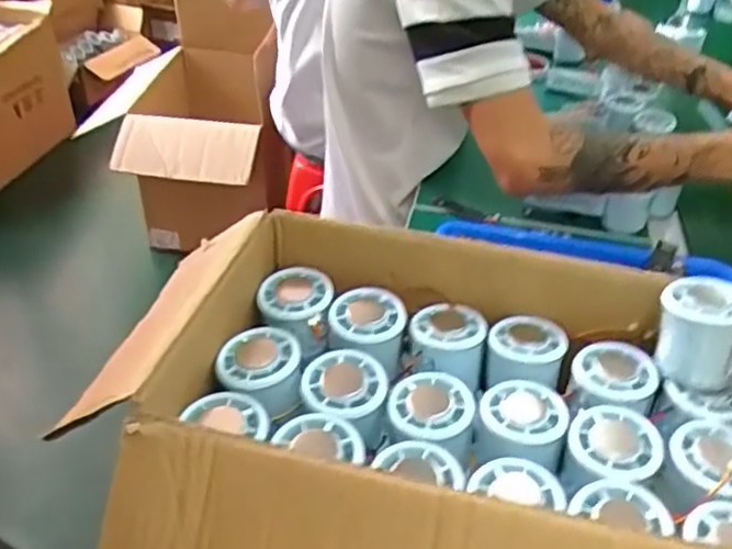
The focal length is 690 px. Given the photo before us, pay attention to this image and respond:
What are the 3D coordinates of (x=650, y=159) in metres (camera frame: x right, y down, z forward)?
(0.326, -0.132, 0.779)

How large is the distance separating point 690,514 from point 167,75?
6.831ft

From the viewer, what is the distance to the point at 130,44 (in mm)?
2555

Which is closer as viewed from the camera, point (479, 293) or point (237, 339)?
point (237, 339)

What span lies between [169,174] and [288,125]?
37.9cm

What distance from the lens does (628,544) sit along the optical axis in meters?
0.324

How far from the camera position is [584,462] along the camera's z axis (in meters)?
0.431

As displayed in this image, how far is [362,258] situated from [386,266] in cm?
2.0

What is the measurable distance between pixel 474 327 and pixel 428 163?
487 millimetres

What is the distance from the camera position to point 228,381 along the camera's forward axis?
462 mm

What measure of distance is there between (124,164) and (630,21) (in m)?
1.184

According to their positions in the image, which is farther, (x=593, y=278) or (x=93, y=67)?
(x=93, y=67)

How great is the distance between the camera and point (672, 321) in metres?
0.475

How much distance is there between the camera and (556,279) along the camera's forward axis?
1.667 ft

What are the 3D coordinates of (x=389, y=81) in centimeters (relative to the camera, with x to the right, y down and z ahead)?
(3.1, -25.6, 91.5)

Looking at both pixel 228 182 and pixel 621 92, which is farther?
pixel 228 182

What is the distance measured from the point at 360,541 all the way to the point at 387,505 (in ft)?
0.078

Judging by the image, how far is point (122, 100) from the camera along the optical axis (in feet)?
7.020

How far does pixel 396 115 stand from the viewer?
37.86 inches

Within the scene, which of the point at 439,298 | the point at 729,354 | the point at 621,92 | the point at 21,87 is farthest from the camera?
the point at 21,87

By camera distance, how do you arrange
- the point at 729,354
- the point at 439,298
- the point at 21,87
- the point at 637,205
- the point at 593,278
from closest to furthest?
1. the point at 729,354
2. the point at 593,278
3. the point at 439,298
4. the point at 637,205
5. the point at 21,87

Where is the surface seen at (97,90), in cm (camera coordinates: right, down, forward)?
(-100.6, -68.9, 262.9)

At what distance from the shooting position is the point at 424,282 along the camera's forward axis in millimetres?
548
